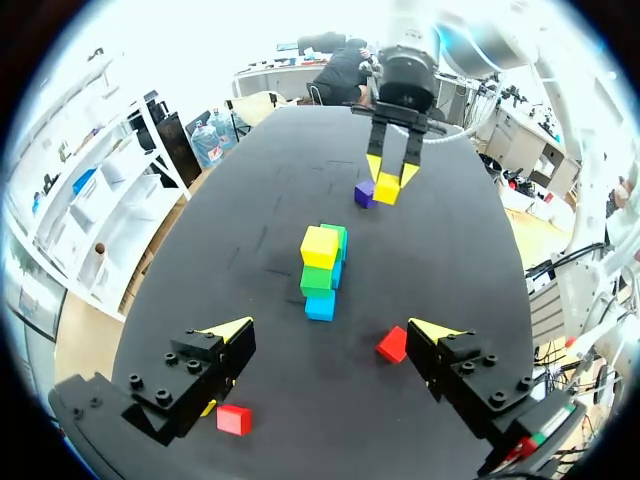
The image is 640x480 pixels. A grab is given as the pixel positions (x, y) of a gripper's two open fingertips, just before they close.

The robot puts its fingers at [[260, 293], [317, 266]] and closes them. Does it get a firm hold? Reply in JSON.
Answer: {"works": false, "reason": "finger_hits_object"}

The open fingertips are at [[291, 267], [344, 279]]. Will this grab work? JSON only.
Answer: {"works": true}

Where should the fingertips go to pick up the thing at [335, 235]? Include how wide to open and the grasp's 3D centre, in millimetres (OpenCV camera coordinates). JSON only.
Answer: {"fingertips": [[294, 270], [344, 269]], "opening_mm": 52, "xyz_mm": [-10, 26, 217]}

